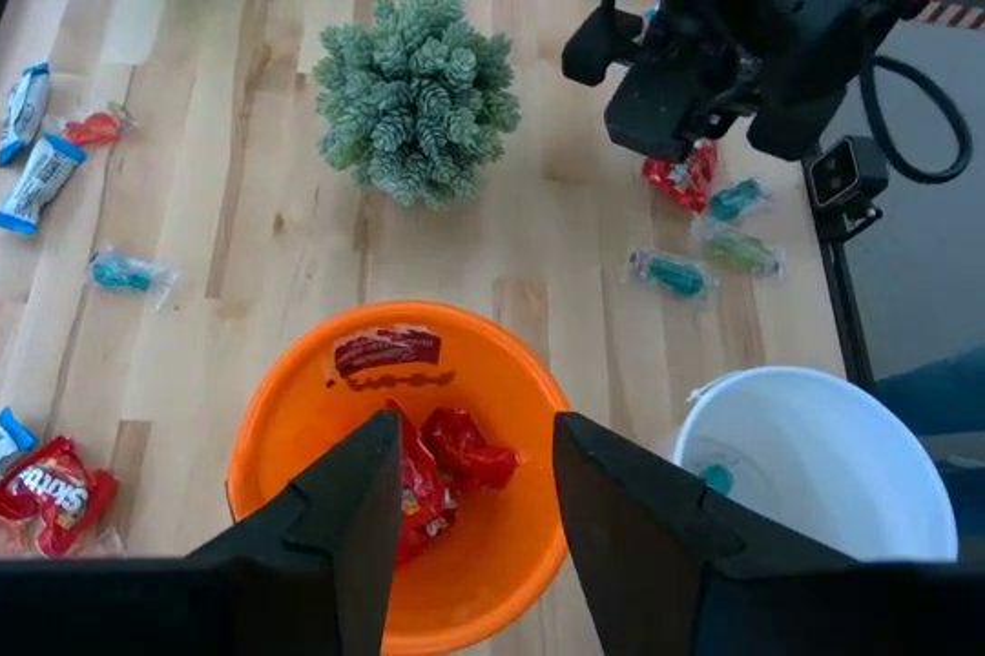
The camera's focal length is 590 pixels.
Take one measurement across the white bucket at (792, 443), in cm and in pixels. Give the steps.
Real size ≈ 14.2 cm
Edges: (693, 395), (953, 518)
Apparent size = √((953 − 693)² + (518 − 395)²) = 288 px
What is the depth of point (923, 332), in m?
1.38
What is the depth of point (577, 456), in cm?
9.1
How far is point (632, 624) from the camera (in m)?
0.08
